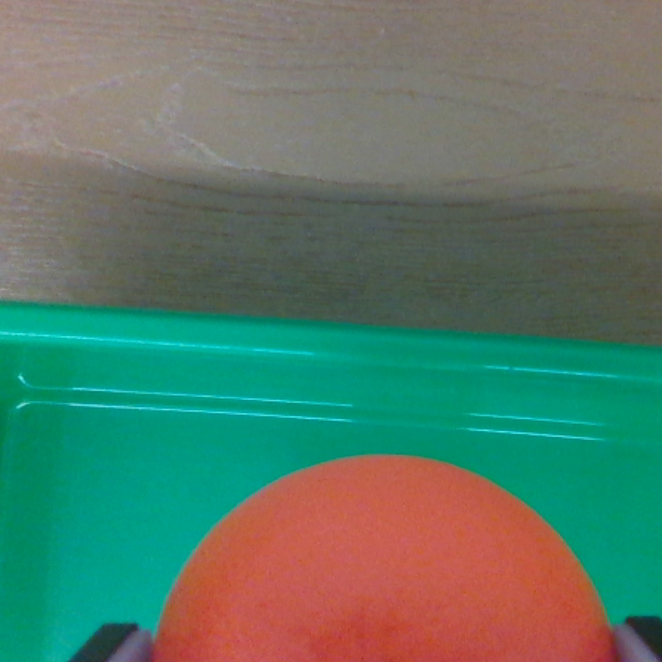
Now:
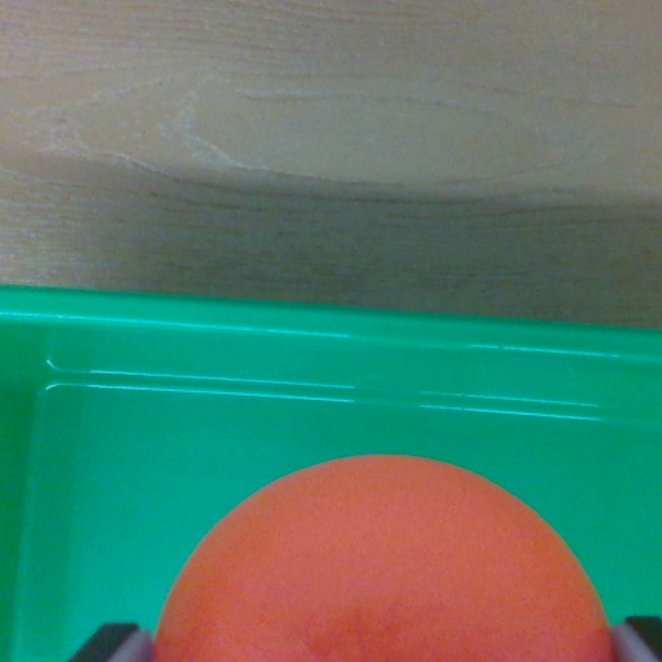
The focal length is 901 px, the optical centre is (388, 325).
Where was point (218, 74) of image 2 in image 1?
[205, 66]
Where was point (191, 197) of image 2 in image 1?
[176, 199]
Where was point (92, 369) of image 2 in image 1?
[67, 386]
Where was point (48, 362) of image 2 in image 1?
[19, 378]
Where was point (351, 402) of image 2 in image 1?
[349, 421]
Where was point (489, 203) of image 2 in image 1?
[498, 205]
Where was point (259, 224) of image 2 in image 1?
[250, 228]
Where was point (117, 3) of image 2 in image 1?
out of view
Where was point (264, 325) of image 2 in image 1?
[249, 344]
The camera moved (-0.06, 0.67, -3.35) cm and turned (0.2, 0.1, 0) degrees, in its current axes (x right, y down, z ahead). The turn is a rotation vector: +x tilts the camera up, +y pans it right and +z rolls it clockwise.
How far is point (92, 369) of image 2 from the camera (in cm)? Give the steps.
In image 1: (67, 386)
Lens distortion: small
Corrected for the turn = (67, 386) rotated by (-0.2, -0.1, 0) degrees = (65, 389)
Disparity in x = 65 − 92 = -27 px
Pixels from centre = 65 − 388 = -323 px
Depth = (focal length × move right − pixels from centre × move ahead) / disparity = (901 × (-0.06) − (-323) × (-3.35)) / (-27) = (-54.06 − 1082.05) / (-27) = -1136.11 / (-27) = 42.1 cm
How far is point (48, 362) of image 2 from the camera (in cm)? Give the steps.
In image 1: (19, 378)
Lens distortion: small
Corrected for the turn = (19, 378) rotated by (-0.2, -0.1, 0) degrees = (17, 381)
Disparity in x = 17 − 48 = -31 px
Pixels from centre = 17 − 388 = -371 px
Depth = (focal length × move right − pixels from centre × move ahead) / disparity = (901 × (-0.06) − (-371) × (-3.35)) / (-31) = (-54.06 − 1242.85) / (-31) = -1296.91 / (-31) = 41.8 cm
